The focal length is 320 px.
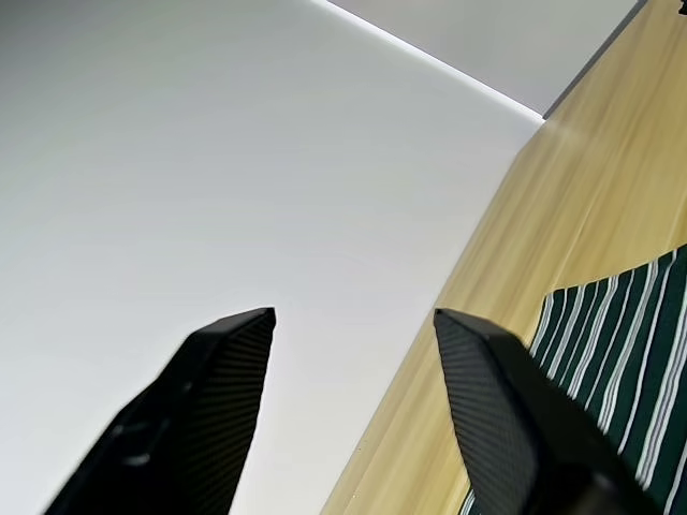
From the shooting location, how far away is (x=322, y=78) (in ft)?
2.509

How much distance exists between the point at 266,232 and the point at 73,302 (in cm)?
36.1

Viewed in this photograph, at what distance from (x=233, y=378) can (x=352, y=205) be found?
2.126 ft

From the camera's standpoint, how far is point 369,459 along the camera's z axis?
0.555 meters

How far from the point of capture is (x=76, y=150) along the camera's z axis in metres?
0.660

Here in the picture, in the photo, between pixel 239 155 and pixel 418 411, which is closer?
pixel 418 411

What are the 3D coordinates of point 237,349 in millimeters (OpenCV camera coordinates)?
(-26, 17, 76)

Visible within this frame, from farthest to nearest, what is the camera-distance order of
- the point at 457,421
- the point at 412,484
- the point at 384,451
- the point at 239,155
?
the point at 239,155, the point at 384,451, the point at 412,484, the point at 457,421

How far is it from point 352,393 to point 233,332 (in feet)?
1.940

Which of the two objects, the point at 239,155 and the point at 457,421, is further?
the point at 239,155

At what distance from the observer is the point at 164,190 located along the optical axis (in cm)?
65.3

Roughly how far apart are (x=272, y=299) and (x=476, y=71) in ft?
2.442

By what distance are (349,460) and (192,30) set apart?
1.002 metres

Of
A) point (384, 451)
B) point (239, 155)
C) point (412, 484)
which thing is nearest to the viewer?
point (412, 484)

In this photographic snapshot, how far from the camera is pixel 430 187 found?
0.732 metres

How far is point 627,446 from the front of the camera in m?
0.175

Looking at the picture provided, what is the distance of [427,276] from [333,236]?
0.711 ft

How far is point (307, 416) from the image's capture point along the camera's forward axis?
61.0 centimetres

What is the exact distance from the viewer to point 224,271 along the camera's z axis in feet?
2.071

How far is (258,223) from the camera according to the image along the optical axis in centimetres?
66.3

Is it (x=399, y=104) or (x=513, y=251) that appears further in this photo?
(x=399, y=104)

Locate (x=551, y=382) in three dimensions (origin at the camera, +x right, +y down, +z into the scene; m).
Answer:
(0.038, 0.020, 0.061)

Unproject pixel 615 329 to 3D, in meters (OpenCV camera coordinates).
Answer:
(0.189, 0.036, 0.229)
